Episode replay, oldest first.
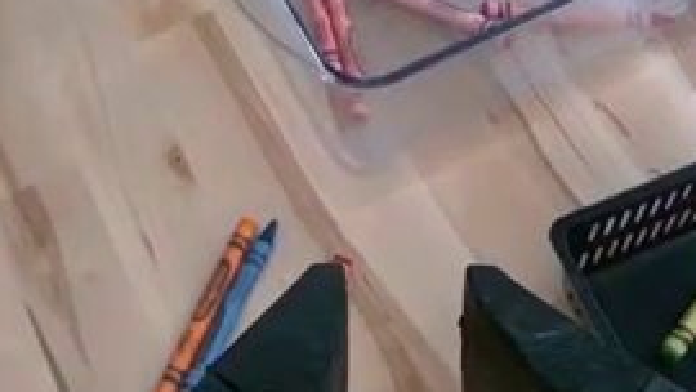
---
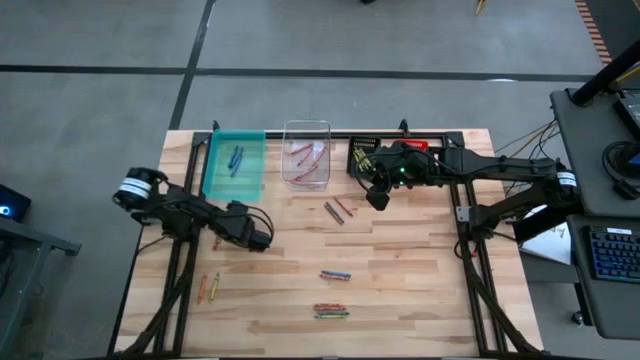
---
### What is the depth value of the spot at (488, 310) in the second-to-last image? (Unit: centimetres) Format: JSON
{"estimate_cm": 9.3}

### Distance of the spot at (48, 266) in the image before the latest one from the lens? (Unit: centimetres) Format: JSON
{"estimate_cm": 35.6}

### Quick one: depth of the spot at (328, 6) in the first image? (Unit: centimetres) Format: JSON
{"estimate_cm": 40.0}

